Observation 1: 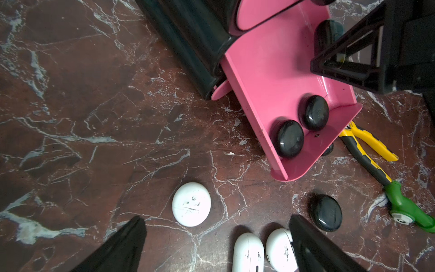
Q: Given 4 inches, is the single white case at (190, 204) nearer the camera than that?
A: No
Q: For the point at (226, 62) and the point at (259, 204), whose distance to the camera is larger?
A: The point at (259, 204)
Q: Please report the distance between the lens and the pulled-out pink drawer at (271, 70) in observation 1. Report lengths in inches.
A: ~8.1 inches
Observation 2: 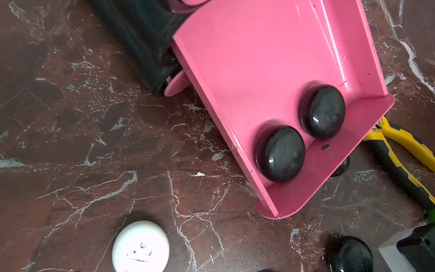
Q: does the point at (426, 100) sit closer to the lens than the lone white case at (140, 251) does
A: No
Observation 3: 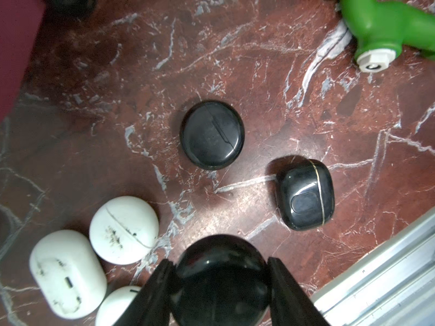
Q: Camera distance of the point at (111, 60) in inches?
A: ~5.4 inches
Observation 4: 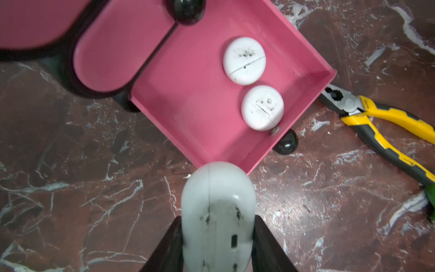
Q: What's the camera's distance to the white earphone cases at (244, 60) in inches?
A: ~6.7 inches
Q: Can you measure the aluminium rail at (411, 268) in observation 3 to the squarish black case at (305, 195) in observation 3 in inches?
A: ~6.2 inches
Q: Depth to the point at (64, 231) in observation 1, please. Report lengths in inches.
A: ~6.9 inches
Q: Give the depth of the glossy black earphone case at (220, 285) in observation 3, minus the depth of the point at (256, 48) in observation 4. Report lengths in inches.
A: -3.8 inches
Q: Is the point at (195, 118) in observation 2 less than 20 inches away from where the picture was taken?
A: Yes
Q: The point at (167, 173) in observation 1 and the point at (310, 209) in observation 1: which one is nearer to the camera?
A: The point at (167, 173) in observation 1
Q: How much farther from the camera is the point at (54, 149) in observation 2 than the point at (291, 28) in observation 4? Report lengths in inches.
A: 1.7 inches
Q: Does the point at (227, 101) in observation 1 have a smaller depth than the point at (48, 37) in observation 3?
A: No
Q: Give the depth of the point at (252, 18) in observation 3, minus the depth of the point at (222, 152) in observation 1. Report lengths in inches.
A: -3.7 inches
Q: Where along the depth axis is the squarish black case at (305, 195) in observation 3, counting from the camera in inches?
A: ~5.5 inches
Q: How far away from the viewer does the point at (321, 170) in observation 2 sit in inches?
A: ~8.4 inches
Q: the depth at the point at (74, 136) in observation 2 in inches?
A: ~8.4 inches
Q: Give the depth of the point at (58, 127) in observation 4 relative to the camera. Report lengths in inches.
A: ~8.0 inches
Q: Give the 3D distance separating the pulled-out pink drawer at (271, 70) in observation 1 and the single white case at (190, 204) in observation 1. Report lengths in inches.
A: ~7.7 inches
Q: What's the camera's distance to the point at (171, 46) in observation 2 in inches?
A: ~6.2 inches
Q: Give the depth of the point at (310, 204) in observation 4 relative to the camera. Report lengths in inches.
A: ~7.8 inches
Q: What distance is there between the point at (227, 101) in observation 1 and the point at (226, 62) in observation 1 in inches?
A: ~4.1 inches
